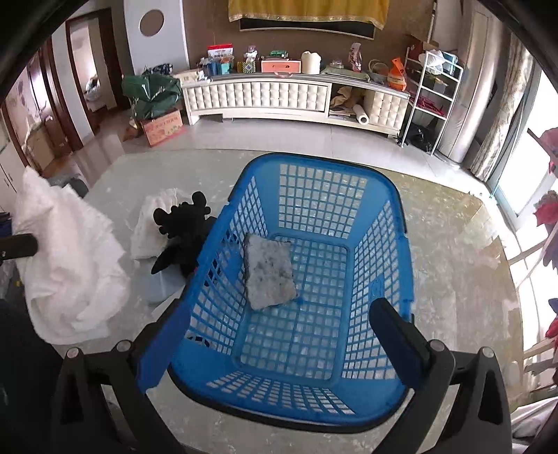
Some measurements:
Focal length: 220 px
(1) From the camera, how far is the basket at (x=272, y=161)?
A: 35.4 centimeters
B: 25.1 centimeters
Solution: B
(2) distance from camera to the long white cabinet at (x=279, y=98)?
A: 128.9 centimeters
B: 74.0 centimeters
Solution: A
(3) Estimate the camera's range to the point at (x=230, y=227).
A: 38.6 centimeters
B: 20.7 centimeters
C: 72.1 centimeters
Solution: B
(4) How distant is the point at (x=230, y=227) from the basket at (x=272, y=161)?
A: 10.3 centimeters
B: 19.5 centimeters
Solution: A
